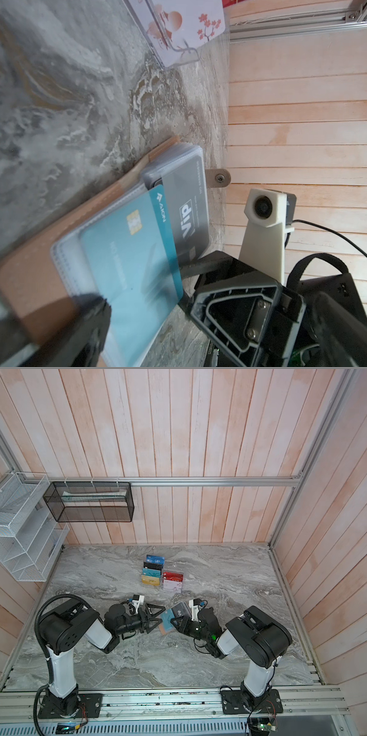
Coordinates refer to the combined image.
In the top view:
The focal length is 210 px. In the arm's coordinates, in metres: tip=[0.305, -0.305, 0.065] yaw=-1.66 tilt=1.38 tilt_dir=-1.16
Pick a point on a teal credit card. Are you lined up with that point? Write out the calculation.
Teal credit card: at (137, 269)
Going straight down, the gripper lands at: (119, 298)
Error right in the image ≈ 0.011 m
Error up in the image ≈ 0.010 m
Image right, in the arm's axes = (cos(yaw), sin(yaw)) = (cos(-1.66), sin(-1.66)) = (-0.089, -0.996)
Image up, in the arm's axes = (-sin(yaw), cos(yaw)) = (0.996, -0.089)
Move = error right × image right + error up × image up = 0.011 × (-0.089, -0.996) + 0.010 × (0.996, -0.089) = (0.009, -0.012) m
Target = tip + move = (0.305, -0.305) + (0.009, -0.012) = (0.314, -0.317) m
Distance to move = √(0.009² + (-0.012)²) = 0.015 m
Lined up (within 0.02 m)? 0.015 < 0.02, so yes
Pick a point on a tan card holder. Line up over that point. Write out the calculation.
Tan card holder: at (24, 278)
Going straight down, the gripper lands at: (119, 298)
Error right in the image ≈ -0.038 m
Error up in the image ≈ 0.023 m
Image right, in the arm's axes = (cos(yaw), sin(yaw)) = (cos(-1.66), sin(-1.66)) = (-0.089, -0.996)
Image up, in the arm's axes = (-sin(yaw), cos(yaw)) = (0.996, -0.089)
Move = error right × image right + error up × image up = -0.038 × (-0.089, -0.996) + 0.023 × (0.996, -0.089) = (0.026, 0.036) m
Target = tip + move = (0.305, -0.305) + (0.026, 0.036) = (0.331, -0.269) m
Distance to move = √(0.026² + 0.036²) = 0.044 m
Lined up before moving (within 0.02 m)? 0.044 ≥ 0.02, so no
